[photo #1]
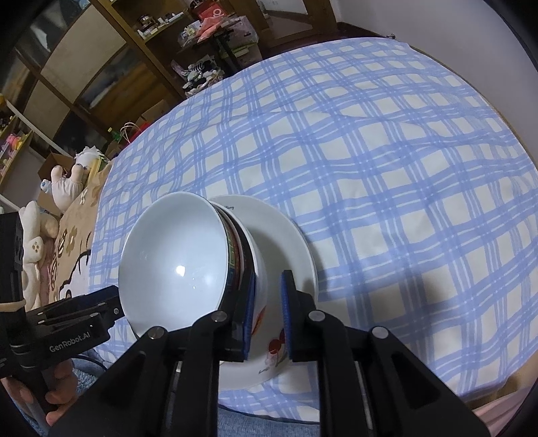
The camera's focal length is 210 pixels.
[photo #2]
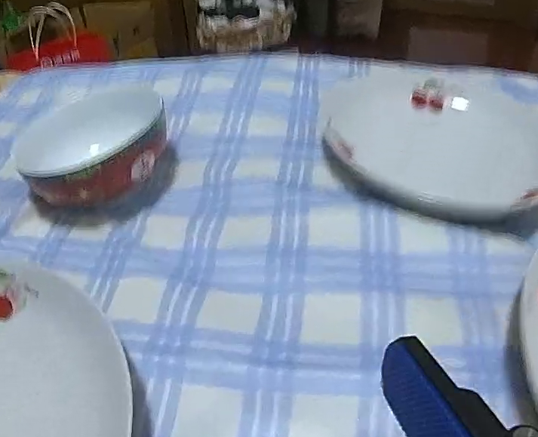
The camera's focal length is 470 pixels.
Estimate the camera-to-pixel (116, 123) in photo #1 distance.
1173 millimetres or so.

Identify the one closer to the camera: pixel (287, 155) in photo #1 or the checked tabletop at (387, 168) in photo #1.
Looks like the checked tabletop at (387, 168) in photo #1.

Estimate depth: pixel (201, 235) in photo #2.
Pixel (201, 235) in photo #2 sits about 270 millimetres away.

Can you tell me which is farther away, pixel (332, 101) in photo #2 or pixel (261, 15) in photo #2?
My answer is pixel (261, 15) in photo #2.

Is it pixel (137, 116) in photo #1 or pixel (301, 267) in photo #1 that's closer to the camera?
Pixel (301, 267) in photo #1.

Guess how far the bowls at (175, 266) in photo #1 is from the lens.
Roughly 162 millimetres.

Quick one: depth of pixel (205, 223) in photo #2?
Its depth is about 277 millimetres.

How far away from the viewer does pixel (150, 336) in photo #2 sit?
Around 220 millimetres.

